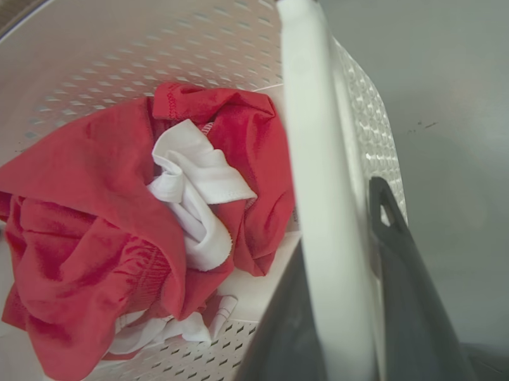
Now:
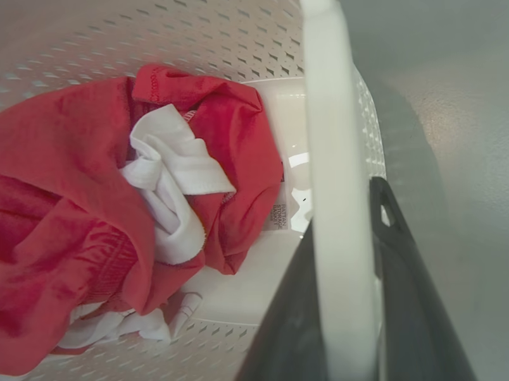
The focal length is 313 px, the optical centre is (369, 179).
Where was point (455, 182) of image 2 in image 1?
[462, 12]
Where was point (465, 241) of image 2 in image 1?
[471, 45]
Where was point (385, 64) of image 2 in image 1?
out of view
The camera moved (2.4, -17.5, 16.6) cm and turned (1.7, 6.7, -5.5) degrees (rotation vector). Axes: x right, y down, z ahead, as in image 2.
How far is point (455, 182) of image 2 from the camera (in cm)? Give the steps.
In image 1: (462, 12)
Lens distortion: small
Corrected for the turn = (462, 12) rotated by (-1.7, -6.7, 5.5) degrees = (437, 36)
Shift in y = 36 - 182 = -146 px
Pixels from centre = 36 - 179 = -143 px
Depth = (focal length × move down - pixels from centre × move ahead) / shift = (313 × (-17.5) - (-143) × 16.6) / (-146) = (-5477.5 - (-2373.8)) / (-146) = -3103.7 / (-146) = 21.3 cm
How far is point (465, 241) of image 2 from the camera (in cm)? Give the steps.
In image 1: (471, 45)
Lens distortion: small
Corrected for the turn = (471, 45) rotated by (-1.7, -6.7, 5.5) degrees = (442, 68)
Shift in y = 68 - 241 = -173 px
Pixels from centre = 68 - 179 = -111 px
Depth = (focal length × move down - pixels from centre × move ahead) / shift = (313 × (-17.5) - (-111) × 16.6) / (-173) = (-5477.5 - (-1842.6)) / (-173) = -3634.9 / (-173) = 21.0 cm
